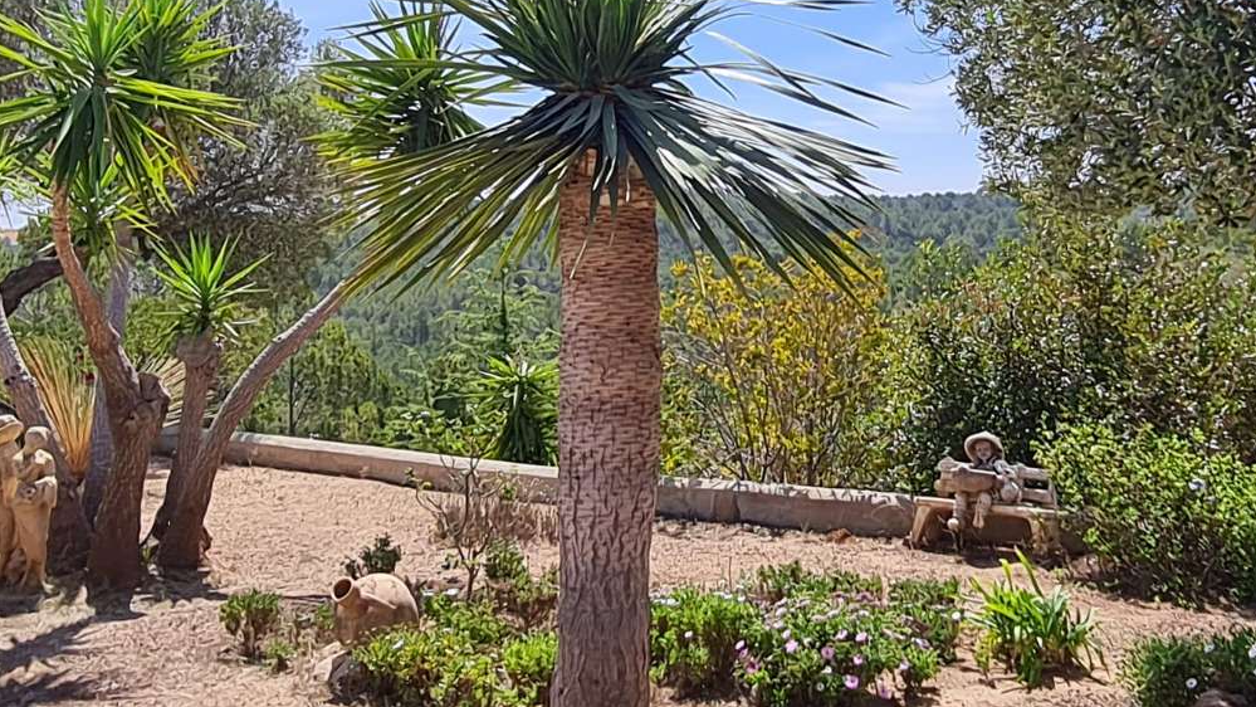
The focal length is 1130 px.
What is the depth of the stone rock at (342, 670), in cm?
511.3
